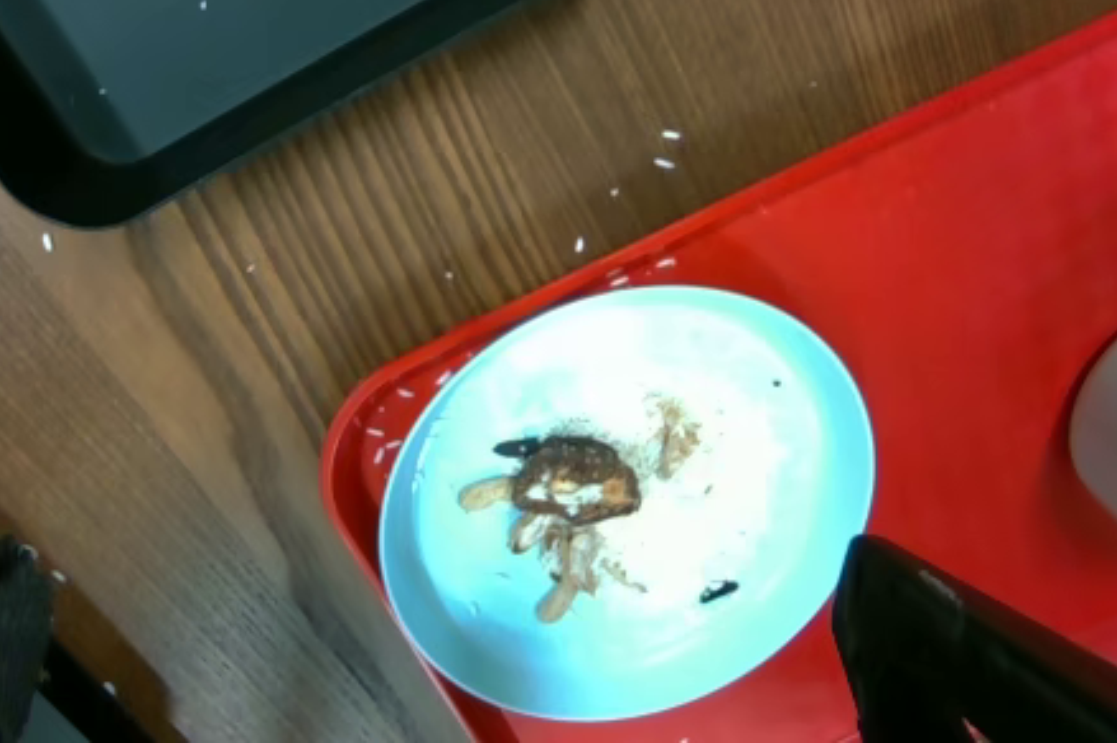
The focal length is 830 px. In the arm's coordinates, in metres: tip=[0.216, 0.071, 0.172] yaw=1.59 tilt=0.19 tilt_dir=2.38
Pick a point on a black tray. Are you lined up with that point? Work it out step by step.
Black tray: at (92, 148)
Spot straight below the gripper: (363, 208)
Offset right in the image ≈ -0.082 m
Offset up in the image ≈ 0.022 m
Image right, in the arm's axes = (cos(yaw), sin(yaw)) = (cos(1.59), sin(1.59)) = (-0.019, 1.000)
Image up, in the arm's axes = (-sin(yaw), cos(yaw)) = (-1.000, -0.019)
Move = offset right × image right + offset up × image up = -0.082 × (-0.019, 1.000) + 0.022 × (-1.000, -0.019) = (-0.020, -0.082) m
New position = tip + move = (0.216, 0.071) + (-0.020, -0.082) = (0.196, -0.011) m
Distance to move = √((-0.020)² + (-0.082)²) = 0.084 m
Lined up (within 0.02 m)? 0.084 ≥ 0.02, so no
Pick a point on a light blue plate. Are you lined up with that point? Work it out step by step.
Light blue plate: at (629, 657)
Spot straight below the gripper: (363, 208)
Offset right in the image ≈ 0.103 m
Offset up in the image ≈ -0.188 m
Image right, in the arm's axes = (cos(yaw), sin(yaw)) = (cos(1.59), sin(1.59)) = (-0.019, 1.000)
Image up, in the arm's axes = (-sin(yaw), cos(yaw)) = (-1.000, -0.019)
Move = offset right × image right + offset up × image up = 0.103 × (-0.019, 1.000) + (-0.188) × (-1.000, -0.019) = (0.186, 0.107) m
New position = tip + move = (0.216, 0.071) + (0.186, 0.107) = (0.402, 0.178) m
Distance to move = √(0.186² + 0.107²) = 0.215 m
Lined up (within 0.02 m)? 0.215 ≥ 0.02, so no
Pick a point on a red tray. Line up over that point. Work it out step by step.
Red tray: at (1031, 209)
Spot straight below the gripper: (363, 208)
Offset right in the image ≈ 0.244 m
Offset up in the image ≈ -0.006 m
Image right, in the arm's axes = (cos(yaw), sin(yaw)) = (cos(1.59), sin(1.59)) = (-0.019, 1.000)
Image up, in the arm's axes = (-sin(yaw), cos(yaw)) = (-1.000, -0.019)
Move = offset right × image right + offset up × image up = 0.244 × (-0.019, 1.000) + (-0.006) × (-1.000, -0.019) = (0.001, 0.244) m
New position = tip + move = (0.216, 0.071) + (0.001, 0.244) = (0.217, 0.315) m
Distance to move = √(0.001² + 0.244²) = 0.244 m
Lined up before moving (within 0.02 m)? 0.244 ≥ 0.02, so no
